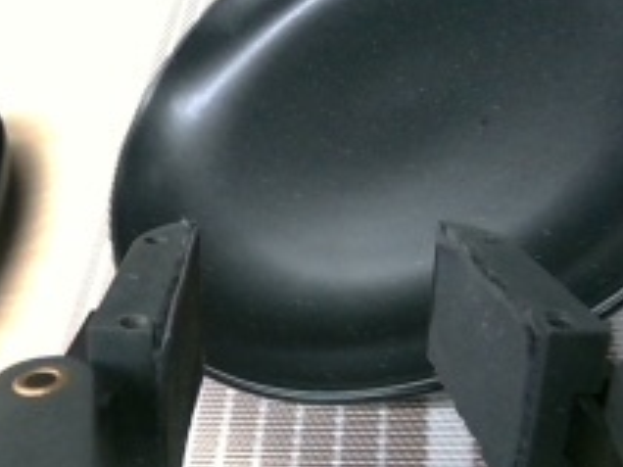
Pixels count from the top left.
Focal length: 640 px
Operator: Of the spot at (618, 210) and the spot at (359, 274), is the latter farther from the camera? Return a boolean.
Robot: True
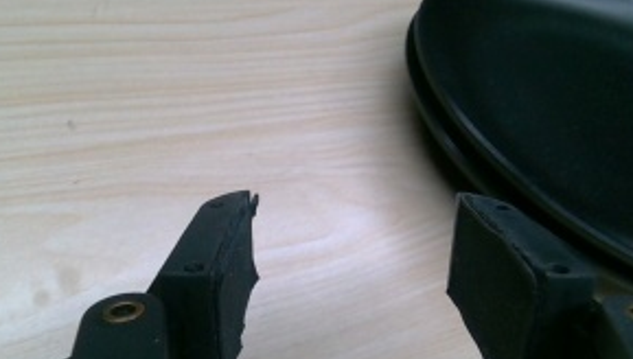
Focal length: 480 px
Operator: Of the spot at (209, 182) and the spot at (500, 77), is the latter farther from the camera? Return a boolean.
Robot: True
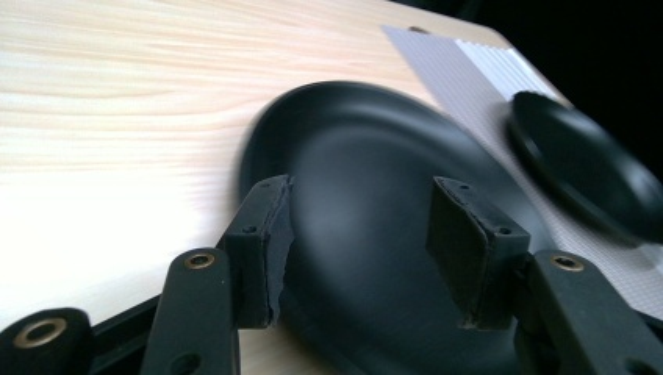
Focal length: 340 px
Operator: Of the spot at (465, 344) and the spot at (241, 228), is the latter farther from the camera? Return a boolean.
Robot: False
